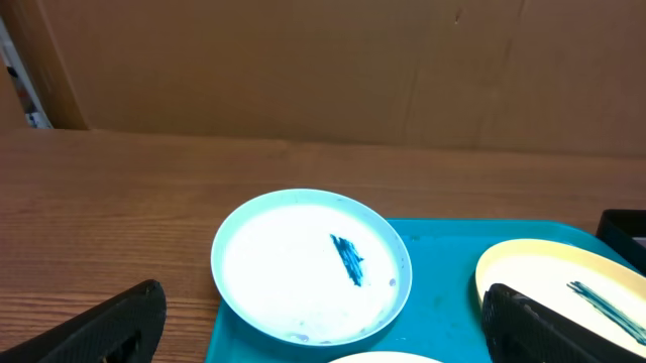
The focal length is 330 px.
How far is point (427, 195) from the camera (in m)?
0.471
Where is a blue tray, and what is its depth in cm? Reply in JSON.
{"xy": [434, 331], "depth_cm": 27.4}
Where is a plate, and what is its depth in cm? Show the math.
Pixel: (313, 271)
Edges: (212, 267), (410, 267)
Apparent size = 410 − 212 = 198 px
Real size ≈ 18.0 cm
Distance from the camera = focal length × real size ÷ apparent size = 330 × 18.0 ÷ 198 = 30.0 cm
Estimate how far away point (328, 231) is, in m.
0.354
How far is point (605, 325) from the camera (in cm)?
28.5
